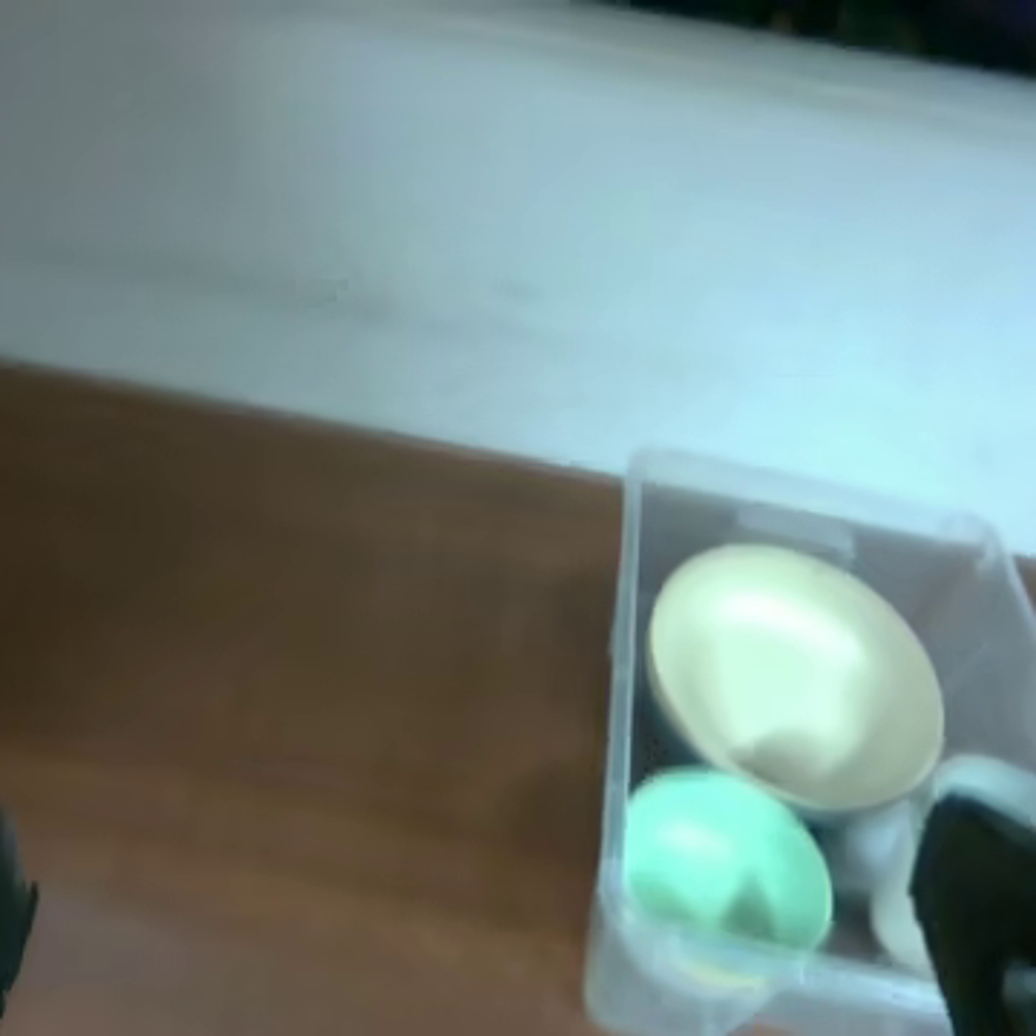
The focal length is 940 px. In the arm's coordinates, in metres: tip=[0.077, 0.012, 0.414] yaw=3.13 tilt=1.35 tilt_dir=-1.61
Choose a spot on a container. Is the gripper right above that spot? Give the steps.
Container: at (680, 979)
Going straight down, the gripper lands: below the image
Error right in the image ≈ 0.148 m
Error up in the image ≈ 0.153 m
Image right, in the arm's axes = (cos(yaw), sin(yaw)) = (cos(3.13), sin(3.13)) = (-1.000, 0.012)
Image up, in the arm's axes = (-sin(yaw), cos(yaw)) = (-0.012, -1.000)
Move = error right × image right + error up × image up = 0.148 × (-1.000, 0.012) + 0.153 × (-0.012, -1.000) = (-0.150, -0.151) m
Target = tip + move = (0.077, 0.012) + (-0.150, -0.151) = (-0.073, -0.139) m
Distance to move = √((-0.150)² + (-0.151)²) = 0.213 m
Lined up (within 0.02 m)? 0.213 ≥ 0.02, so no
